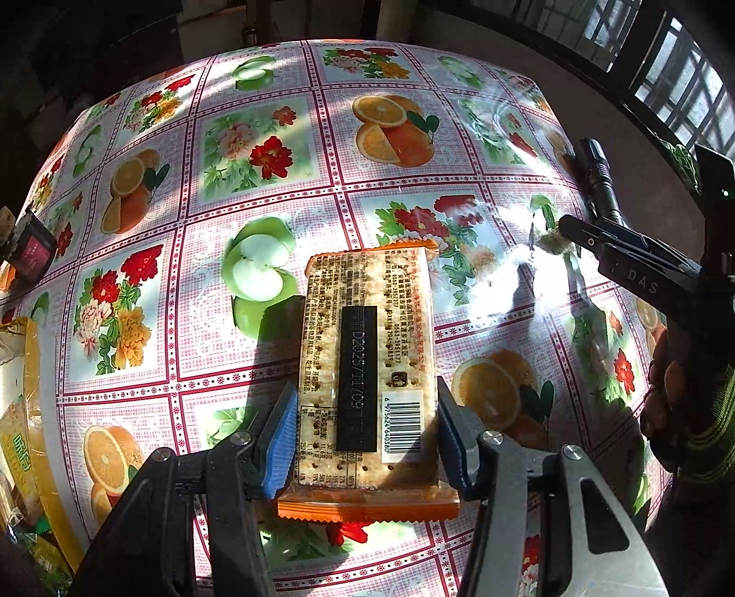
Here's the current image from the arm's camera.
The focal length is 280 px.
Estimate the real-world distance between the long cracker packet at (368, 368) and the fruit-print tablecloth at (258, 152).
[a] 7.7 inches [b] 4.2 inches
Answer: a
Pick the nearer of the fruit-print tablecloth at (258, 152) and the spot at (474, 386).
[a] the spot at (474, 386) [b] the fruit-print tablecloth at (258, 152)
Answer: a
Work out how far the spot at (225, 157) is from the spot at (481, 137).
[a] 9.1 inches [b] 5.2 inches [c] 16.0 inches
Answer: a
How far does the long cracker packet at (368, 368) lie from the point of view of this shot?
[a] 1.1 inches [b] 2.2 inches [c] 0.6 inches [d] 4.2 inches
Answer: d
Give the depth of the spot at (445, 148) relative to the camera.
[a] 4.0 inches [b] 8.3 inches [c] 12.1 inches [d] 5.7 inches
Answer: b
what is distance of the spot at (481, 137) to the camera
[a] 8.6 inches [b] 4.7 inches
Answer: a
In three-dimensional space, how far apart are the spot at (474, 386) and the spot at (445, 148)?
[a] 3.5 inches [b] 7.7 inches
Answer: b
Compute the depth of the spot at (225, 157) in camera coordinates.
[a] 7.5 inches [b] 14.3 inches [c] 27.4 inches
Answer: a
